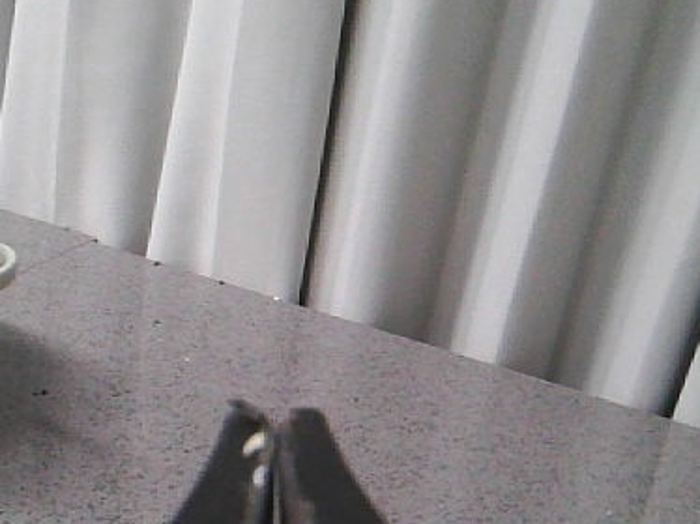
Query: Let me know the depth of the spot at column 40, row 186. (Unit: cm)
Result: 85.3 cm
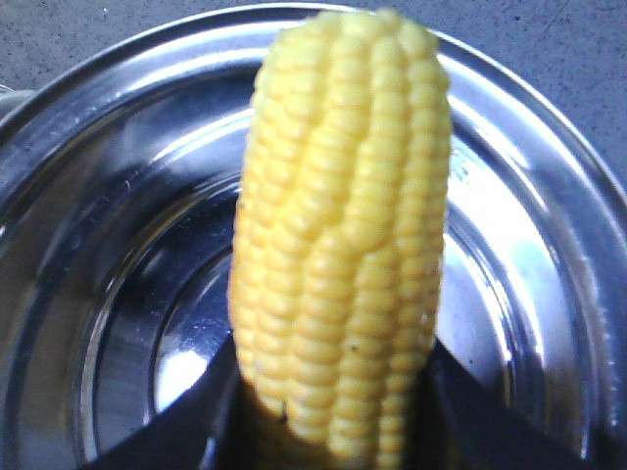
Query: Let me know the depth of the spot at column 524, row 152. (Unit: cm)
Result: 13.8 cm
